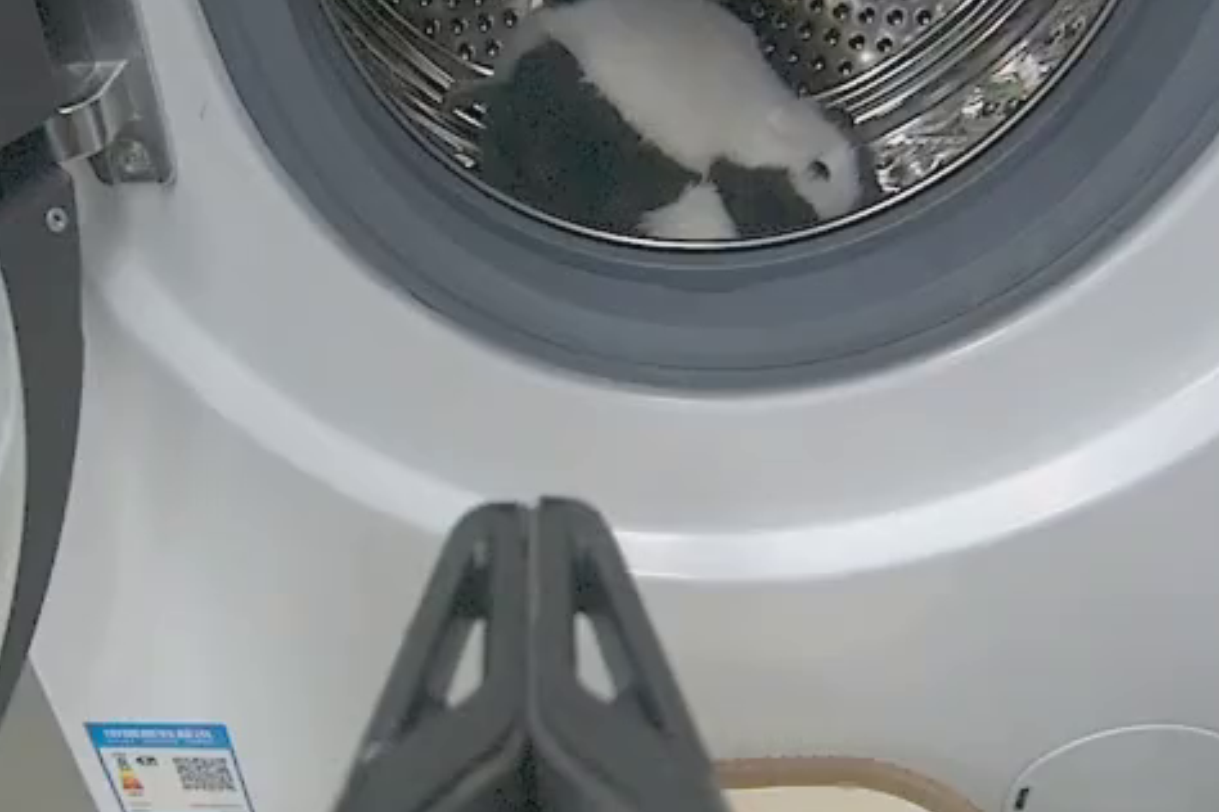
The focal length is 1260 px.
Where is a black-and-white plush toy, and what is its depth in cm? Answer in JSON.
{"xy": [651, 140], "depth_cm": 60.4}
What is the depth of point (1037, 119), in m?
0.442
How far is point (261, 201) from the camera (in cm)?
43.0
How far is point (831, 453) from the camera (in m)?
0.478
